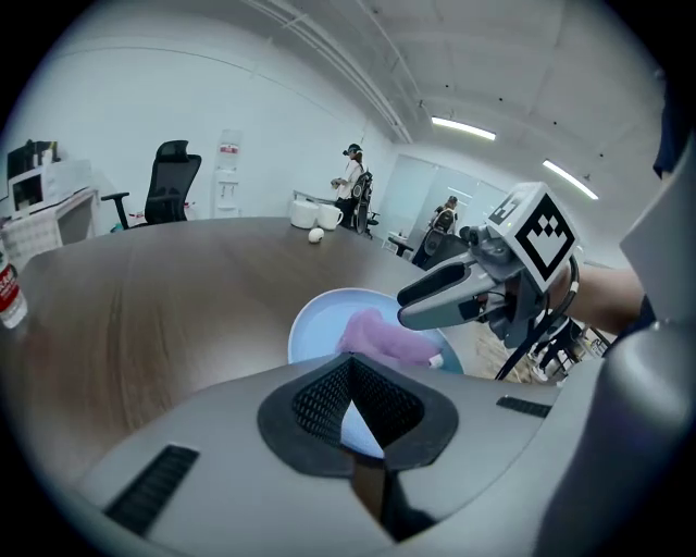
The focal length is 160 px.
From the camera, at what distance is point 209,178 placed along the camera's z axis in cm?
155.8

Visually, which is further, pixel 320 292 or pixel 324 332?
pixel 320 292

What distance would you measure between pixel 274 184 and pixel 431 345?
3.01 metres

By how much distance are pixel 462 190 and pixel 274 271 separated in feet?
18.47

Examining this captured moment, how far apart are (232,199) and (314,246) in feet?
7.54

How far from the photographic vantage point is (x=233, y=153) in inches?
64.28

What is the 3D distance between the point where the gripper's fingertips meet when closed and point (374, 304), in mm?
203

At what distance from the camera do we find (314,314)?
233 mm

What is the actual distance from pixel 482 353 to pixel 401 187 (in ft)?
17.30

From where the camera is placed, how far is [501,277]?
0.366 ft

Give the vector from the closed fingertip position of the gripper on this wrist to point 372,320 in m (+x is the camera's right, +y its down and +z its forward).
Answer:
(0.018, 0.000, 0.080)

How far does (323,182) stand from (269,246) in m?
3.29

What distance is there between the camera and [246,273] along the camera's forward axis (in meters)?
0.29

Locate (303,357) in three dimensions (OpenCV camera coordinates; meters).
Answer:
(-0.054, 0.094, 0.173)

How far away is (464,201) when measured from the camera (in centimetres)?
404.4

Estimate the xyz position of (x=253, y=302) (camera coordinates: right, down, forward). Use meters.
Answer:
(-0.153, 0.043, 0.236)

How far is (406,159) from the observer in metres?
4.39

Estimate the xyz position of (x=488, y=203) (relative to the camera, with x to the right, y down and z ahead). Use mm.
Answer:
(4047, -2103, 3757)

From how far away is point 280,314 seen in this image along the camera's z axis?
23.5 cm

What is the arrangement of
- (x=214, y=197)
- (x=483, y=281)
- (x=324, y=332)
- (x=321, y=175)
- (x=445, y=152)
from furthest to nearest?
(x=445, y=152)
(x=321, y=175)
(x=214, y=197)
(x=324, y=332)
(x=483, y=281)

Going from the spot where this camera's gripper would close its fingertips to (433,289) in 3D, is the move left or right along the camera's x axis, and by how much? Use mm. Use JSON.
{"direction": "right", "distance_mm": 101}

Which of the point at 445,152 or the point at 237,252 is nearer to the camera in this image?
the point at 237,252

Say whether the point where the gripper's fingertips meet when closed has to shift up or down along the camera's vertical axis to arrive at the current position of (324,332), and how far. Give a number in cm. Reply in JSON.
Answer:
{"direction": "down", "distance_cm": 2.8}

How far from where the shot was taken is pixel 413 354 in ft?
0.54

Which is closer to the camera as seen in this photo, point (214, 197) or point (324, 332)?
point (324, 332)

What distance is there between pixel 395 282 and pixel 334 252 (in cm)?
20.9

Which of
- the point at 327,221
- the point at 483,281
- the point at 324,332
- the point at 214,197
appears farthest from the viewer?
the point at 214,197
